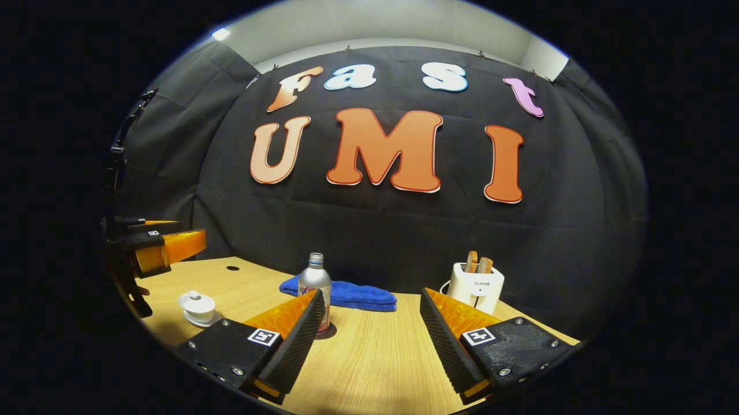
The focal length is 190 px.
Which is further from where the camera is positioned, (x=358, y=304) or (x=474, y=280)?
(x=358, y=304)

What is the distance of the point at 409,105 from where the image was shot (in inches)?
19.95

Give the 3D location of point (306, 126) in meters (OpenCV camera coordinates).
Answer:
(-0.229, -0.351, 0.570)

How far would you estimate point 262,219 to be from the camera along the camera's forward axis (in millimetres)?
581

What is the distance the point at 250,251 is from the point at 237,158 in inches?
17.68

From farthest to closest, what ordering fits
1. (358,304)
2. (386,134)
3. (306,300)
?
(386,134)
(358,304)
(306,300)

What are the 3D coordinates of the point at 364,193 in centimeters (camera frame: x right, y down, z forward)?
(-1.8, -6.1, 51.7)

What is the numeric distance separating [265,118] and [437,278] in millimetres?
980

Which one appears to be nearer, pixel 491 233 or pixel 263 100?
pixel 491 233

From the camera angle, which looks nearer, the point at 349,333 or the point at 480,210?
the point at 349,333

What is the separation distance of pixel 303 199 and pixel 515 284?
749 mm

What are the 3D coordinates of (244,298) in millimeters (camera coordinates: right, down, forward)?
(-304, 237, 322)

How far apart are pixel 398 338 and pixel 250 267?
57.2 centimetres

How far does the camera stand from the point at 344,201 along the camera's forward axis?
0.53 meters

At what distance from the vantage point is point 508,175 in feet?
1.38

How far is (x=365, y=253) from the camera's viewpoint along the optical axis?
0.52 m

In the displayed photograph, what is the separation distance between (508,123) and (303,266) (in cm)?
89.6

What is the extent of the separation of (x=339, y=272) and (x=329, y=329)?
25.3 cm

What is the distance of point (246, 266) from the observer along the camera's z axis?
0.54 metres

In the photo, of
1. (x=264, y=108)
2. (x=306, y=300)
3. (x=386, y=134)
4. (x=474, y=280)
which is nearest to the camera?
(x=306, y=300)

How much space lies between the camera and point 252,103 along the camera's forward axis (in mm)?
658

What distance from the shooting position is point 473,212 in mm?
454

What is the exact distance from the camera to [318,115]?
567 millimetres
